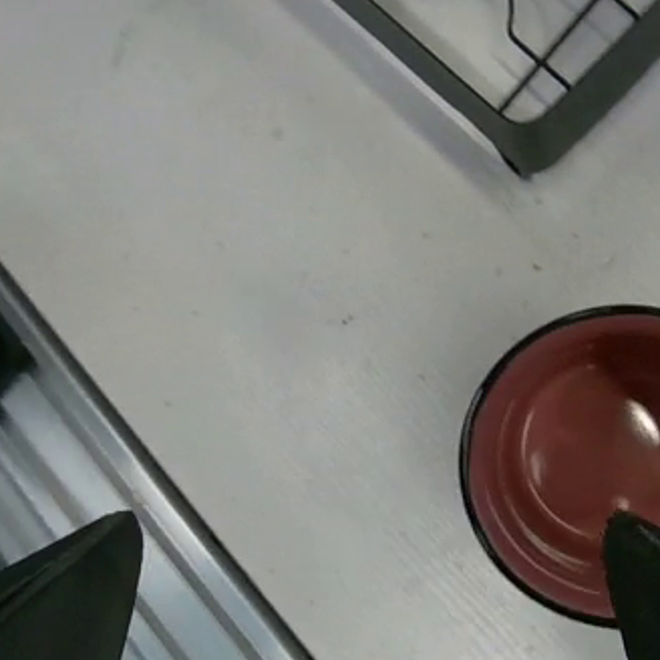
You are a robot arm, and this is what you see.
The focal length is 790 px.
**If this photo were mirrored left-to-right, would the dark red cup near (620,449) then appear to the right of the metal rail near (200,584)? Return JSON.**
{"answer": "no"}

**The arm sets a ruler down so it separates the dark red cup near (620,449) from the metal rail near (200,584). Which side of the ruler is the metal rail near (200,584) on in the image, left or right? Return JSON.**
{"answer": "left"}

